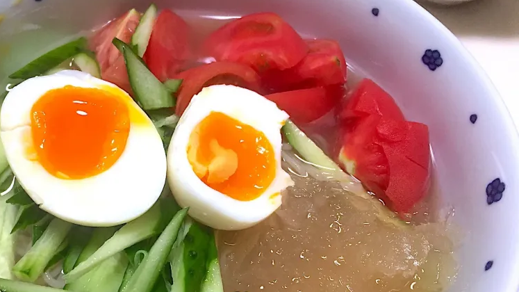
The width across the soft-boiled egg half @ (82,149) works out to 1.7in.
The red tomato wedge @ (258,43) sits 11.3in from the camera.
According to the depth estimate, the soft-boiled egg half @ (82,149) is 10.2in from the camera.
